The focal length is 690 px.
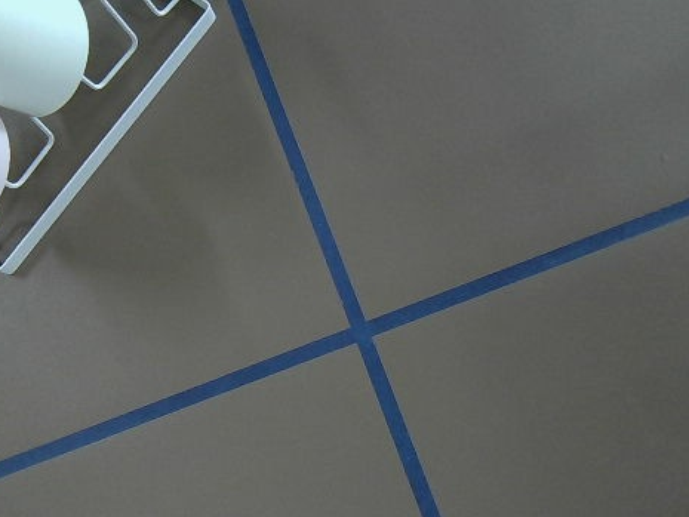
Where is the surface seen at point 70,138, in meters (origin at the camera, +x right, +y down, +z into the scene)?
(-0.187, -0.082, 0.466)

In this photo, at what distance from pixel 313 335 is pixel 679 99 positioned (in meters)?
0.265

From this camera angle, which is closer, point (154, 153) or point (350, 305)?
point (350, 305)

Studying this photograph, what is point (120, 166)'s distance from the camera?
460 mm

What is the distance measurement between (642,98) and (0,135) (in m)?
0.375

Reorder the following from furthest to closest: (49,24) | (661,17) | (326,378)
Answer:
(661,17), (326,378), (49,24)

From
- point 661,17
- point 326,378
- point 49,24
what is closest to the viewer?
point 49,24

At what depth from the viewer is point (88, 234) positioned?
1.484ft

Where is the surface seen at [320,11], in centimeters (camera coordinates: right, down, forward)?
(-1.6, -16.6, 47.0)

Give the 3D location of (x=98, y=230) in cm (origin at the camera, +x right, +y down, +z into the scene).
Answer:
(-16.3, -1.9, 45.2)

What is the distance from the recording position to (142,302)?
1.439ft

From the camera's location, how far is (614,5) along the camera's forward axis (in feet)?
1.477

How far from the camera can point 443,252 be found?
427 mm

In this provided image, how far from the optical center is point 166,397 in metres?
0.424

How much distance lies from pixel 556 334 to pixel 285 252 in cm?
17.1

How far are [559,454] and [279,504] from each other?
0.165 m

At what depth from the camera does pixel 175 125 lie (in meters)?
0.462

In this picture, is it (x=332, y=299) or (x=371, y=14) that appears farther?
(x=371, y=14)

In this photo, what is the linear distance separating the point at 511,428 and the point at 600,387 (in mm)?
56

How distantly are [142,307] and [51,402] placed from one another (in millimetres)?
84

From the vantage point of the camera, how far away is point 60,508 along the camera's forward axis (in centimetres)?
41.6

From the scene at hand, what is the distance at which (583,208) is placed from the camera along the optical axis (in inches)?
16.71
